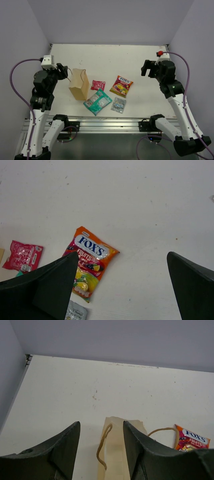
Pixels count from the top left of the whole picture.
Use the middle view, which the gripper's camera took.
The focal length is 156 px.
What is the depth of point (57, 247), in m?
0.45
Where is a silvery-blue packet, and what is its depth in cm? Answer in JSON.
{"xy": [75, 317], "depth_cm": 38.6}
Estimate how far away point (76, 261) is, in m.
0.15
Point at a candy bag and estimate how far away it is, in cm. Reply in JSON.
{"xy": [91, 261], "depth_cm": 38.7}
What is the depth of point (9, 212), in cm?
50.1
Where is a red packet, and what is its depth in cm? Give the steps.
Location: (22, 256)
Endpoints: (10, 254), (39, 261)
Span in pixels = √((39 - 10)² + (261 - 254)²) = 30 px
True span ≈ 8.8 cm
Depth = focal length × true span / span in pixels = 156 × 8.8 / 30 = 45.8 cm
